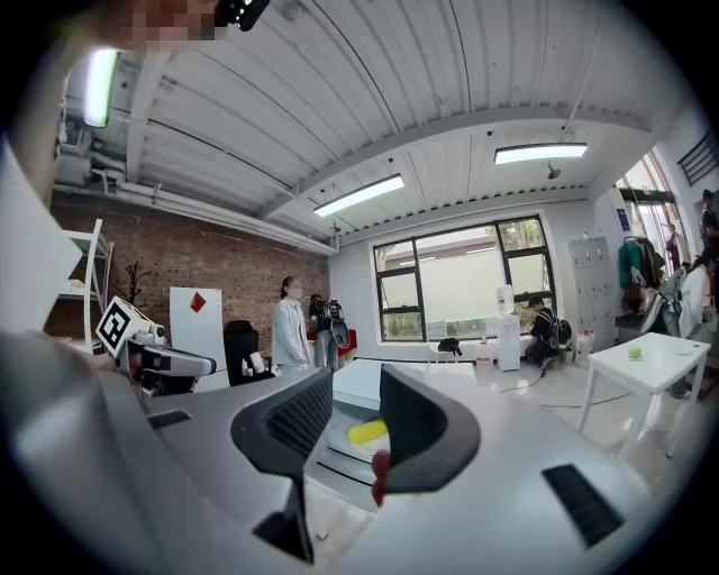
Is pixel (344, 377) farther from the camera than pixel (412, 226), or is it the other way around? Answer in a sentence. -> The farther one is pixel (412, 226).
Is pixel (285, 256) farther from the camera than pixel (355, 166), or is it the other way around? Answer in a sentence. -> The farther one is pixel (285, 256).
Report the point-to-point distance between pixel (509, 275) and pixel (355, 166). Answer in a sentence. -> It's about 2.93 metres.
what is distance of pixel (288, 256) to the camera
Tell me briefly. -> Around 2.95 metres.
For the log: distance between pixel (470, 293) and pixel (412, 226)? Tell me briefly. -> Estimated: 1.59 metres.
